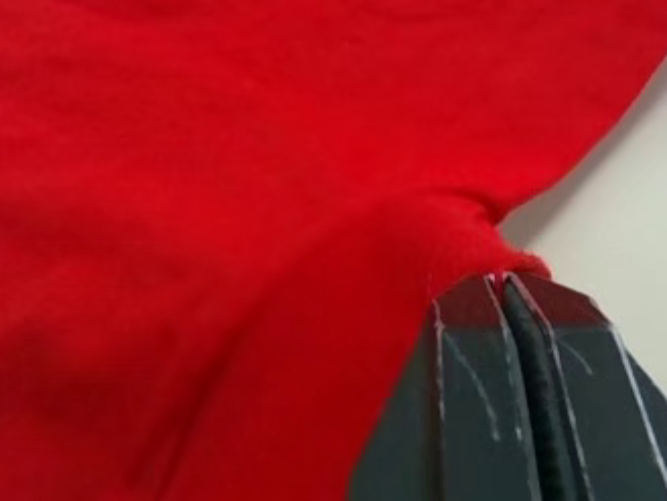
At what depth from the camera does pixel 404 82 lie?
247 mm

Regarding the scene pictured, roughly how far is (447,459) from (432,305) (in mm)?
20

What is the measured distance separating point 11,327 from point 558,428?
0.556 ft

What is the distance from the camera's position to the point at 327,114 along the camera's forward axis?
242mm

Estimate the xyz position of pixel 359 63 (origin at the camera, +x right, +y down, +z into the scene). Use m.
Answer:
(0.009, -0.060, 0.257)

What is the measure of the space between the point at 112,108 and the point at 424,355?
213mm

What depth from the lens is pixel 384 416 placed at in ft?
0.23

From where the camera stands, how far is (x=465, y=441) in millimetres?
64

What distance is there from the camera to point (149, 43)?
282mm

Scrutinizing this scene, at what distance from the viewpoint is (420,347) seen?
7.4 centimetres

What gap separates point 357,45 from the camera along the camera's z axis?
0.26m

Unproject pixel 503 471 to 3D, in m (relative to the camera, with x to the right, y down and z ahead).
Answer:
(0.013, 0.017, 0.061)

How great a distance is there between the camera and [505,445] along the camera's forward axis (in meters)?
0.06

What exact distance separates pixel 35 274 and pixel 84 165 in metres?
0.04

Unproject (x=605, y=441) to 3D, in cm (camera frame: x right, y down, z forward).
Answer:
(2.2, 1.6, 6.3)

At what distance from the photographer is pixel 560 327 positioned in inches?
2.95

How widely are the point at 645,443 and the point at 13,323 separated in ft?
0.57
